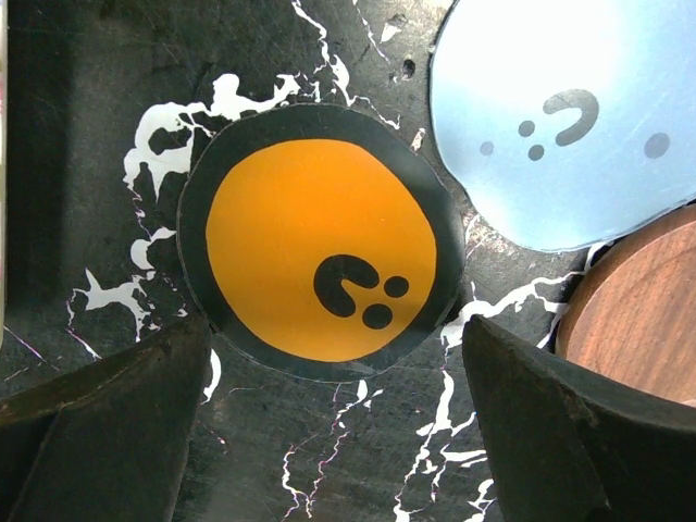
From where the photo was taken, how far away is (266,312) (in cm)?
14.9

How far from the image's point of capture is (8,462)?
0.058m

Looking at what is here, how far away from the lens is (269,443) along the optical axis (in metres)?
0.177

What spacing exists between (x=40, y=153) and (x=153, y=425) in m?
0.077

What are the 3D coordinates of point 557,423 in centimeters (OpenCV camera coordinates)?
(3.7, 2.9, 8.4)

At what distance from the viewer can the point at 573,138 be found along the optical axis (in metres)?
0.127

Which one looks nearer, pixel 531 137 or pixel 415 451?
pixel 531 137

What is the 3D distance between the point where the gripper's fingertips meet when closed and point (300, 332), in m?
0.013

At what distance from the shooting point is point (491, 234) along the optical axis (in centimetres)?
14.0

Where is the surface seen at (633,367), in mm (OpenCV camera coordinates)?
(98, 36, 160)

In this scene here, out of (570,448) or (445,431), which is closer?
(570,448)

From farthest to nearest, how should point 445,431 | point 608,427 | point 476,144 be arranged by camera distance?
point 445,431 → point 476,144 → point 608,427

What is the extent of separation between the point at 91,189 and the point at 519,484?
0.130 m

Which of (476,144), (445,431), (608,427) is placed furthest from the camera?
(445,431)

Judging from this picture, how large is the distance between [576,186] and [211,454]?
0.157 meters

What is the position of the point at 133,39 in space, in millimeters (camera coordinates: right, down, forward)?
(-51, -52, 111)

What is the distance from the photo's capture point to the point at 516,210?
13.5cm

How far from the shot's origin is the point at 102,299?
144mm

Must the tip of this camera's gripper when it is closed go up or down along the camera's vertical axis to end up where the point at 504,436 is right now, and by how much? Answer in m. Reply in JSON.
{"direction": "down", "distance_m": 0.022}

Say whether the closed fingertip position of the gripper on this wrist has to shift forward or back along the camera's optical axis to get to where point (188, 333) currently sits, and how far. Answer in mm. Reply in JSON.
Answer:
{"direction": "back", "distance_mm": 22}

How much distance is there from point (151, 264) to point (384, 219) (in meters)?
0.070

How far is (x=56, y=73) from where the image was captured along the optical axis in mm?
113

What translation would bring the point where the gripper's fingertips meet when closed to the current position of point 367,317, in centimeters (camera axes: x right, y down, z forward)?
(1.0, -0.1, 0.2)

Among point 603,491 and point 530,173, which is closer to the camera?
point 603,491

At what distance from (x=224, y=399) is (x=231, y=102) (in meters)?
0.102

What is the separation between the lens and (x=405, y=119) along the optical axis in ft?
0.404

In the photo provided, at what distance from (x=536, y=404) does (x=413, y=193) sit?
6.5cm
